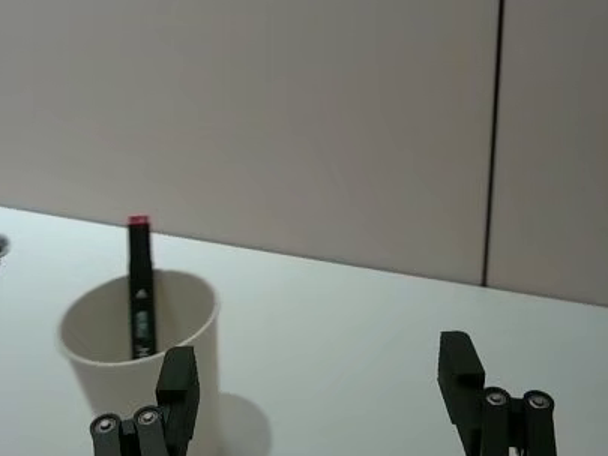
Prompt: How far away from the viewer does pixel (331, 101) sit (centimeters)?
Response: 49.3 cm

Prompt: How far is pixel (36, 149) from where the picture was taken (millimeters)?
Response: 678 mm

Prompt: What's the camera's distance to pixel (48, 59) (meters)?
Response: 0.604 m

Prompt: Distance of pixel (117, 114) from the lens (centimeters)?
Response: 60.1 cm

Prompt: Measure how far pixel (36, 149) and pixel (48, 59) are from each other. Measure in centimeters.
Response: 12.0 cm

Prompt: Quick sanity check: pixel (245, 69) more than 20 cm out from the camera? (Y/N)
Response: Y

